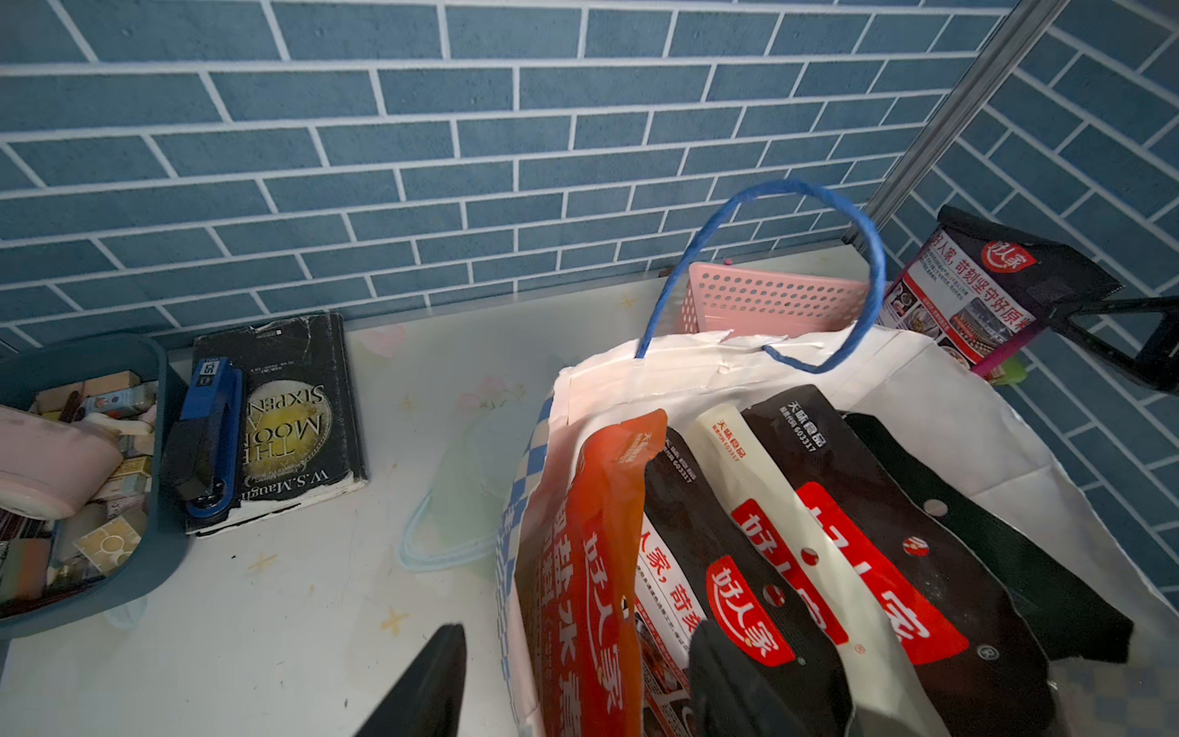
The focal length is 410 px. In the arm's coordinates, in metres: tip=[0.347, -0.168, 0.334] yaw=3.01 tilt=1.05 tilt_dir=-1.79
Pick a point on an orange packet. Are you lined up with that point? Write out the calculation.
Orange packet: pixel (587, 674)
Where the gripper would land if it went straight down: (525, 666)
Offset right in the image ≈ 0.020 m
Offset up in the image ≈ -0.006 m
Image right, in the arm's axes = (cos(yaw), sin(yaw)) = (cos(3.01), sin(3.01)) = (-0.991, 0.131)
Image up, in the arm's axes = (-sin(yaw), cos(yaw)) = (-0.131, -0.991)
Move = offset right × image right + offset up × image up = 0.020 × (-0.991, 0.131) + (-0.006) × (-0.131, -0.991) = (-0.019, 0.009) m
New position = tip + move = (0.347, -0.168) + (-0.019, 0.009) = (0.328, -0.159) m
Distance to move = √((-0.019)² + 0.009²) = 0.021 m
Lined up (within 0.02 m)? 0.021 ≥ 0.02, so no
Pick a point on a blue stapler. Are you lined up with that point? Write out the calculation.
Blue stapler: pixel (198, 469)
Where the gripper would land if it went straight down: (525, 666)
Offset right in the image ≈ -0.286 m
Offset up in the image ≈ 0.133 m
Image right, in the arm's axes = (cos(yaw), sin(yaw)) = (cos(3.01), sin(3.01)) = (-0.991, 0.131)
Image up, in the arm's axes = (-sin(yaw), cos(yaw)) = (-0.131, -0.991)
Move = offset right × image right + offset up × image up = -0.286 × (-0.991, 0.131) + 0.133 × (-0.131, -0.991) = (0.266, -0.169) m
New position = tip + move = (0.347, -0.168) + (0.266, -0.169) = (0.613, -0.337) m
Distance to move = √(0.266² + (-0.169)²) = 0.315 m
Lined up (within 0.02 m)? 0.315 ≥ 0.02, so no
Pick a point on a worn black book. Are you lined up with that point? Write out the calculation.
Worn black book: pixel (300, 464)
Where the gripper would land if it went straight down: (525, 666)
Offset right in the image ≈ -0.233 m
Offset up in the image ≈ 0.161 m
Image right, in the arm's axes = (cos(yaw), sin(yaw)) = (cos(3.01), sin(3.01)) = (-0.991, 0.131)
Image up, in the arm's axes = (-sin(yaw), cos(yaw)) = (-0.131, -0.991)
Move = offset right × image right + offset up × image up = -0.233 × (-0.991, 0.131) + 0.161 × (-0.131, -0.991) = (0.210, -0.190) m
New position = tip + move = (0.347, -0.168) + (0.210, -0.190) = (0.557, -0.358) m
Distance to move = √(0.210² + (-0.190)²) = 0.283 m
Lined up (within 0.02 m)? 0.283 ≥ 0.02, so no
